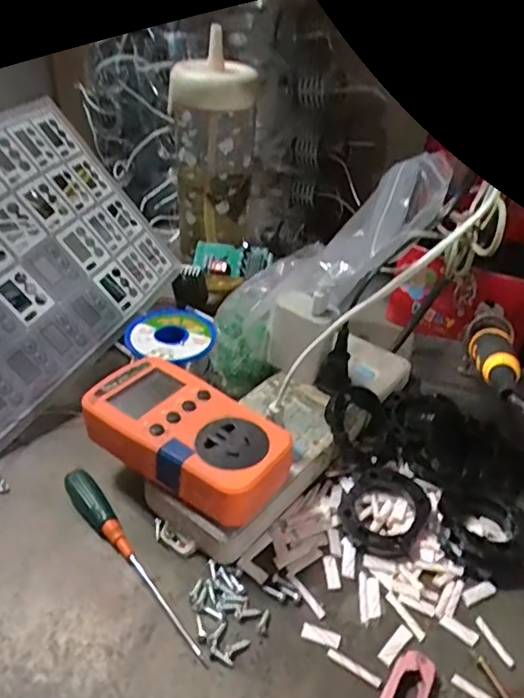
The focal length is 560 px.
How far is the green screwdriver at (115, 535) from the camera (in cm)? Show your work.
Opposite edges: (73, 470), (202, 664)
Actual size parallel to the image plane: about 13.5 cm
Size in pixels = sqrt((202 - 73)^2 + (664 - 470)^2) = 233 px
Distance = focal length * actual size / size in pixels = 560 * 13.5 / 233 = 32.4 cm
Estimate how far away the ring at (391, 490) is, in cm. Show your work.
Opposite edges: (402, 474), (360, 551)
Actual size parallel to the image plane: about 5.6 cm
Size in pixels = sqrt((402 - 360)^2 + (551 - 474)^2) = 88 px
Distance = focal length * actual size / size in pixels = 560 * 5.6 / 88 = 35.6 cm
